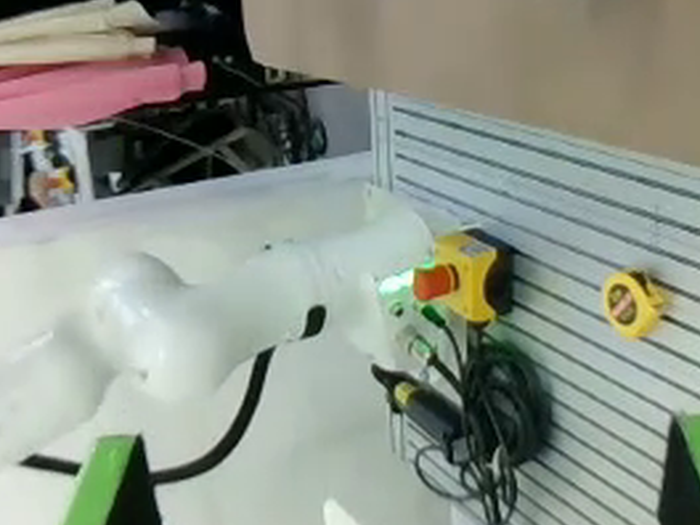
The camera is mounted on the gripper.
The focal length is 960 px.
> What's the z-distance of the surface at x=245, y=316 from the camera (inches)? Reply in plain English.
The depth is 41.6 inches.
> Give the 3D distance separating the surface at x=446, y=287 and the surface at x=139, y=303. I need it in inches. Reply in plain English.
About 13.0 inches.
> Judging from the image, how far is the surface at x=147, y=51 from the surface at x=274, y=473 (inches)? Reply in plain English.
I'd say 37.7 inches.
> camera to the surface at x=147, y=51 distance pls
I need it in inches. Reply in plain English.
Close to 81.1 inches.
> Figure out whether the surface at x=274, y=473 or the surface at x=139, y=303 is nearer the camera. Reply in plain English.
The surface at x=139, y=303, by the look of it.
